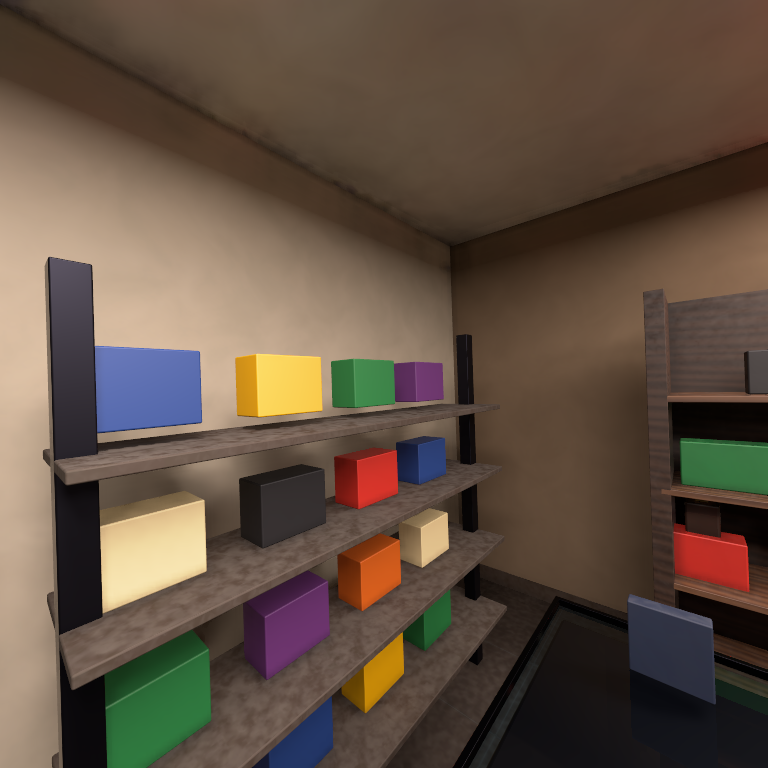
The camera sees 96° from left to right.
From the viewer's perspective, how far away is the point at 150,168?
5.042 feet

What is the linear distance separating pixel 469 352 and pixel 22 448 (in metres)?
2.19

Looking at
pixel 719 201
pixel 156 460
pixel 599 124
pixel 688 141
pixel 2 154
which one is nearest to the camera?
pixel 156 460

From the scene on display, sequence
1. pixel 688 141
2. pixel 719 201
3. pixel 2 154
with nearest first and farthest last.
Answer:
pixel 2 154 → pixel 688 141 → pixel 719 201

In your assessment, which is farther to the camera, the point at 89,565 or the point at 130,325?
the point at 130,325

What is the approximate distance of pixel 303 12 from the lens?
1.27 meters

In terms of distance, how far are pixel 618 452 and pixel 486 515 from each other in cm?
127.9

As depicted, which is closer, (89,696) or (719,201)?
(89,696)

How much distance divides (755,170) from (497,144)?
1.60 meters

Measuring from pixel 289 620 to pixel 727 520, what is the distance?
2284mm

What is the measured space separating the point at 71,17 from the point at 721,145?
3.27 m

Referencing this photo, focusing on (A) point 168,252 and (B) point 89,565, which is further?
(A) point 168,252

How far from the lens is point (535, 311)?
2.95 m

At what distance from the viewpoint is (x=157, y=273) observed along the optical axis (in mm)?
1546

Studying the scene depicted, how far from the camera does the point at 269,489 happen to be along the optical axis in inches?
47.52

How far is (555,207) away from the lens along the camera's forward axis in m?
2.76

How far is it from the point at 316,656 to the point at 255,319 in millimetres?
1560

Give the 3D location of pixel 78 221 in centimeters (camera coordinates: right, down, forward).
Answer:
(-119.0, -63.3, 134.9)

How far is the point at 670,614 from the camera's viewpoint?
3.397 feet

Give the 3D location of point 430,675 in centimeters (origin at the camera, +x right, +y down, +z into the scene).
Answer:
(23.1, 144.7, 171.8)

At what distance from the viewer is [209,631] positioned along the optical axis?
1.67 m

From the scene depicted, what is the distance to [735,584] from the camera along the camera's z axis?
1.60 meters

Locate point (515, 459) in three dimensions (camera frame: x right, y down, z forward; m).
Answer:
(1.174, 0.674, 3.090)
